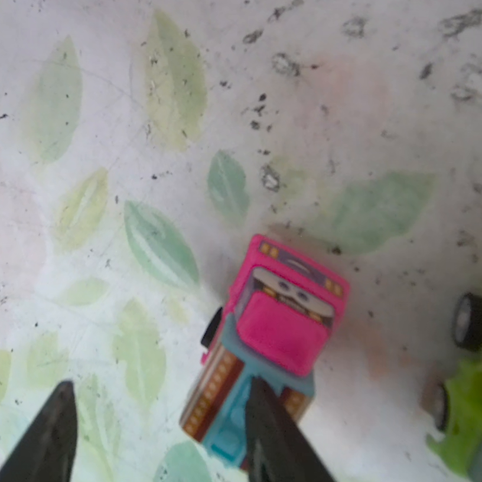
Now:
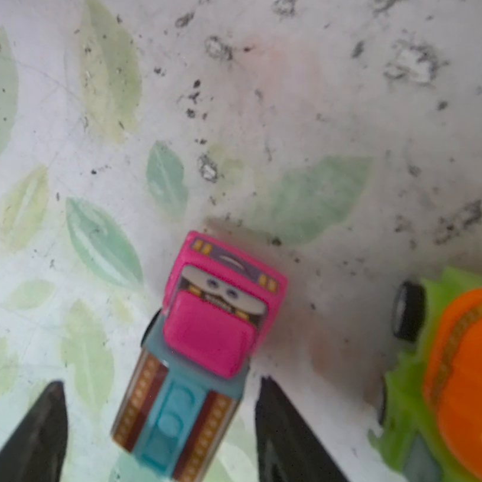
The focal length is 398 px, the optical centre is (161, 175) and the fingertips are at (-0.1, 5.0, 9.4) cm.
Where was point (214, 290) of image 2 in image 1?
[286, 292]
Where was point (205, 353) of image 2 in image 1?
[279, 350]
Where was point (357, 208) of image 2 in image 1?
[419, 221]
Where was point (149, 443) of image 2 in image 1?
[219, 434]
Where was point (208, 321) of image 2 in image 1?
[283, 321]
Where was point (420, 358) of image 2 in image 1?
out of view
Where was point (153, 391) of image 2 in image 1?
[227, 385]
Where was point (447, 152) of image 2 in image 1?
out of view
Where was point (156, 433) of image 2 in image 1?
[227, 425]
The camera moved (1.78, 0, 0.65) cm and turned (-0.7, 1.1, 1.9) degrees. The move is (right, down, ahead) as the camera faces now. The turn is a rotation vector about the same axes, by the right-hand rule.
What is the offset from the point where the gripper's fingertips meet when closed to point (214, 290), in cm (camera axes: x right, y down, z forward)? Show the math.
In image 1: (286, 292)
Lens distortion: small
With the camera's turn undone = (286, 292) rotated by (0.7, -1.1, -1.9) degrees = (281, 282)
Disparity in x = 281 - 214 = 67 px
Pixels from centre = 281 - 161 = 120 px
Depth = (focal length * move right - pixels from centre * move ahead) / disparity = (398 * 1.78 - 120 * 0.65) / 67 = (708.44 - 78) / 67 = 630.44 / 67 = 9.4 cm
Right of the camera: about 1.2 cm
Down from the camera: about 2.5 cm
From the fingertips = (right, down, depth) - fingertips = (1.2, 2.5, 9.4) - (-0.1, 5.0, 9.4) = (1.3, -2.5, 0.0) cm
Between the fingers? no
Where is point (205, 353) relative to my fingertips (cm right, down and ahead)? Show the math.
In image 1: (279, 350)
Lens distortion: small
With the camera's turn undone = (279, 350) rotated by (0.7, -1.1, -1.9) degrees = (276, 339)
Disparity in x = 276 - 205 = 71 px
Pixels from centre = 276 - 161 = 115 px
Depth = (focal length * move right - pixels from centre * move ahead) / disparity = (398 * 1.78 - 115 * 0.65) / 71 = (708.44 - 74.75) / 71 = 633.69 / 71 = 8.9 cm
Right of the camera: about 1.0 cm
Down from the camera: about 3.7 cm
From the fingertips = (right, down, depth) - fingertips = (1.0, 3.7, 8.9) - (-0.1, 5.0, 9.4) = (1.1, -1.3, -0.5) cm
Between the fingers? maybe
